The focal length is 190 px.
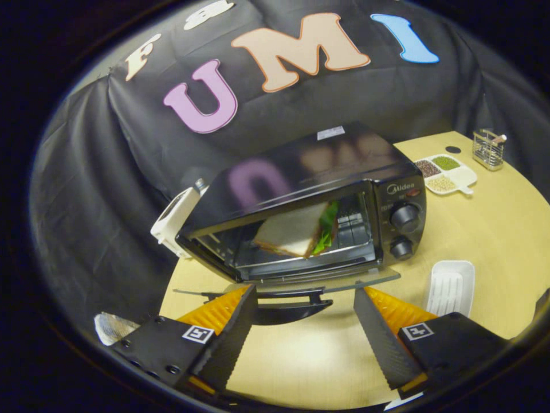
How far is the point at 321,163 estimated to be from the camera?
22.1 cm

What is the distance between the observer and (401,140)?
532 mm

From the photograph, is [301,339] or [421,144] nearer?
[301,339]

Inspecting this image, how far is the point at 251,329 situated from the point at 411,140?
78.8 centimetres

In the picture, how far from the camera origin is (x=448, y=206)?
26.1 centimetres

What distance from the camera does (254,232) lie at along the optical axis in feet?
1.27

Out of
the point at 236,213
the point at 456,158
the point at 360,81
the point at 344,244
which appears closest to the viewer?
the point at 236,213

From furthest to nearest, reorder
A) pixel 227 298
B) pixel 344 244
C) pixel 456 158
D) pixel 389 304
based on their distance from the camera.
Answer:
pixel 456 158
pixel 344 244
pixel 227 298
pixel 389 304

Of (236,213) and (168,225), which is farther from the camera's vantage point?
(168,225)

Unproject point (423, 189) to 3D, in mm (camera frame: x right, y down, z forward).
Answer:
(146, -22, 145)

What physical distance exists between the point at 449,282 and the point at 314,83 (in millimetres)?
657

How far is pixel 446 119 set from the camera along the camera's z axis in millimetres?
405

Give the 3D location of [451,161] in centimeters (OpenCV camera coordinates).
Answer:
(46.8, -15.3, 32.7)

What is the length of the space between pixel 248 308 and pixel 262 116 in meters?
0.63

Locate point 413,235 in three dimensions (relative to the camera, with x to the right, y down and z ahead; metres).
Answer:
(0.175, 0.042, 0.190)

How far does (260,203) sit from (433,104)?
724 millimetres

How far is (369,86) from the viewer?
422mm

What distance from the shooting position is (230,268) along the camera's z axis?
0.30m

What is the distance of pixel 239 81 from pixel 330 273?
662 millimetres

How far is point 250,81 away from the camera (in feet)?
1.56

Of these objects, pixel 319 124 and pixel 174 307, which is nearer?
pixel 174 307

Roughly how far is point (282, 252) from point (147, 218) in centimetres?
75.8

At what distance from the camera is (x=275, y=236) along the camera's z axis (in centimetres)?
27.7
